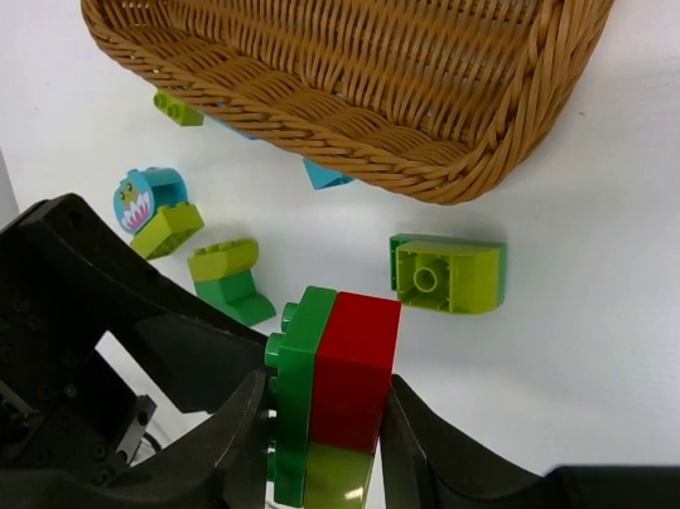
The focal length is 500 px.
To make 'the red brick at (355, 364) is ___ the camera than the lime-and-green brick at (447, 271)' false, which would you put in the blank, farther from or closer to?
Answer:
farther from
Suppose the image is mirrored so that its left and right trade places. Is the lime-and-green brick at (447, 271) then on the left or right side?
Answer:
left
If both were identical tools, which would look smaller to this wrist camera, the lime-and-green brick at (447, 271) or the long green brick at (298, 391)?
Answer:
the lime-and-green brick
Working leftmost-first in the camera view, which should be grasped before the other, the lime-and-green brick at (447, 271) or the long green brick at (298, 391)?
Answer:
the long green brick
